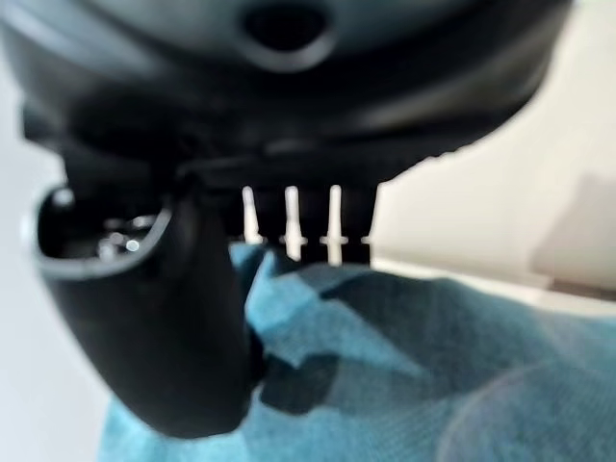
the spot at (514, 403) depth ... 4 inches
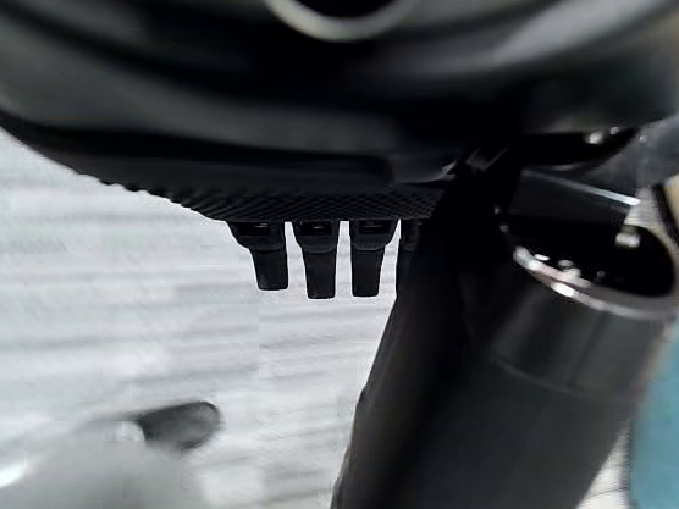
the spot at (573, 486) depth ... 3 inches
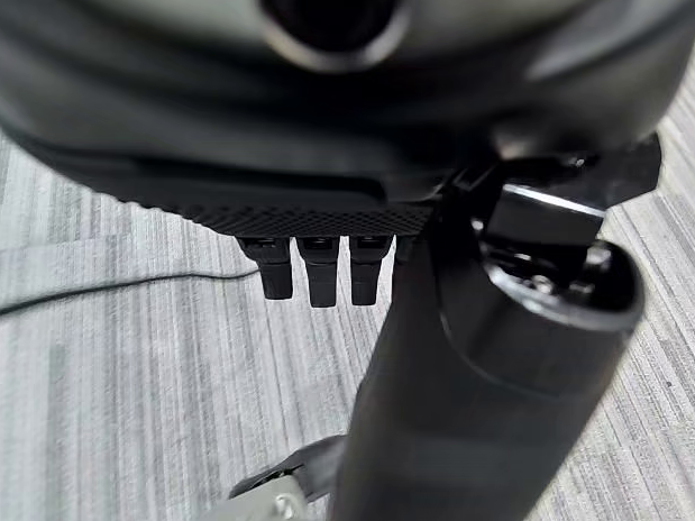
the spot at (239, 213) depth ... 3 inches
